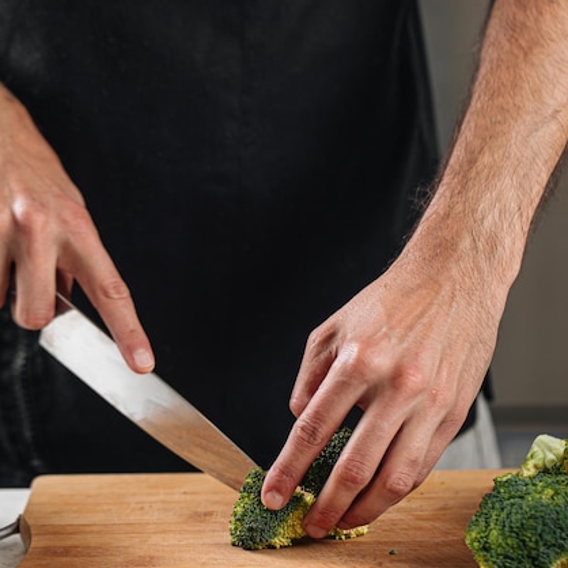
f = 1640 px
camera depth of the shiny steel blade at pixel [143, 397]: 98.4 cm
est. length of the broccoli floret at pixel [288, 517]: 8.4 cm
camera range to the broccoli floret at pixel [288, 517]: 88.1 cm
